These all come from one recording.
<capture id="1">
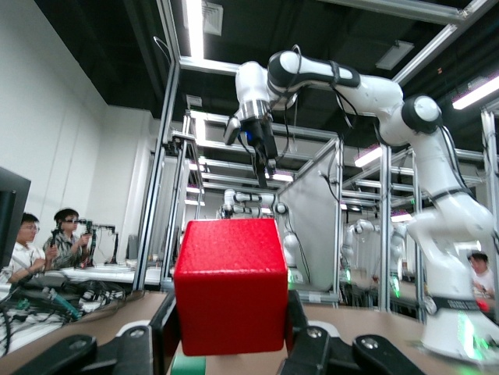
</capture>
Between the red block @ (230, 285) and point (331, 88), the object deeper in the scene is point (331, 88).
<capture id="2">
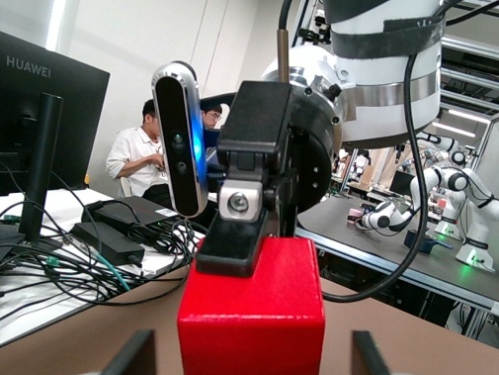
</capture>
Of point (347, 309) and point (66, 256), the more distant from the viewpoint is point (347, 309).
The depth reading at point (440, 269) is 186.6 centimeters.
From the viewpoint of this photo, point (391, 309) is 109.1 centimeters away.
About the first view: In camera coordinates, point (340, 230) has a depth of 233.2 centimeters.
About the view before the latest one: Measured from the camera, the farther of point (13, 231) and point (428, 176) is point (13, 231).
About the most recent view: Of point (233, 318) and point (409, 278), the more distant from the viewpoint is point (409, 278).
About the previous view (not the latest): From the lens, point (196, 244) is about 14.6 centimeters away.
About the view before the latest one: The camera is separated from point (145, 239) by 136.9 centimeters.
